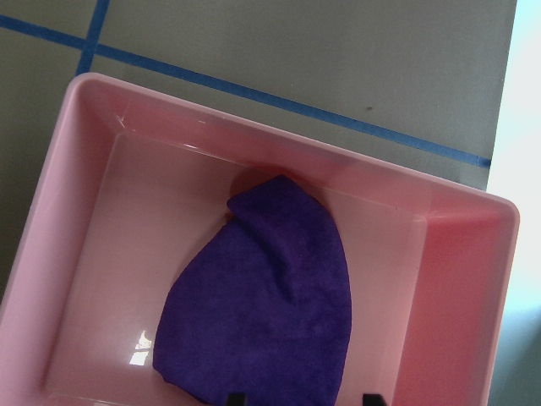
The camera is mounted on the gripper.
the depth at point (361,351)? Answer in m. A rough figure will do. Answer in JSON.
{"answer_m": 0.37}
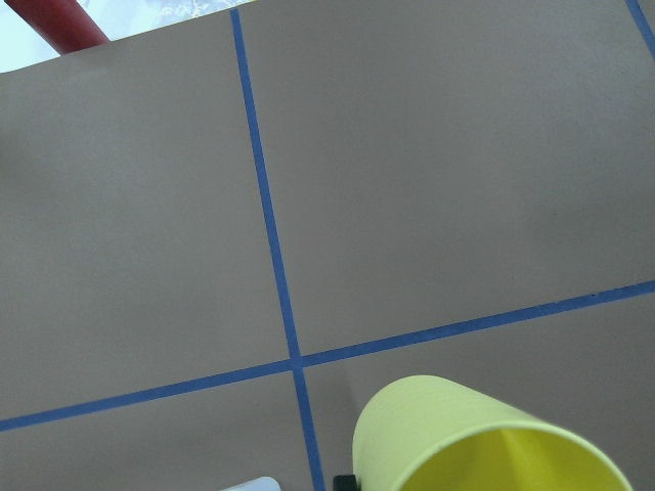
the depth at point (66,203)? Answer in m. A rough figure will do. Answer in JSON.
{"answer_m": 0.51}
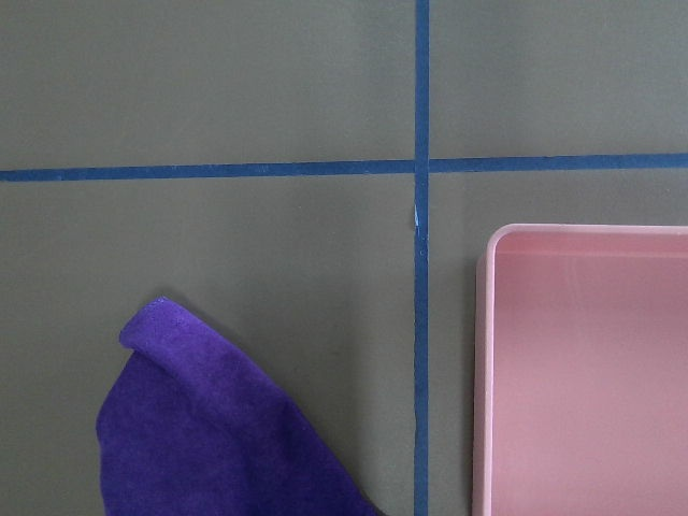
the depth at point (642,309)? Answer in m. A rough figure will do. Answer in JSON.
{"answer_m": 0.34}
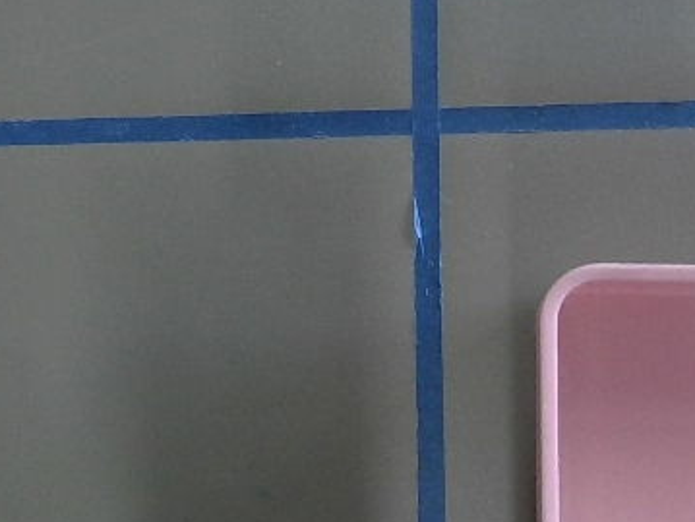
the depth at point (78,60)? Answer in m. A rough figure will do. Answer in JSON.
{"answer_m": 0.35}
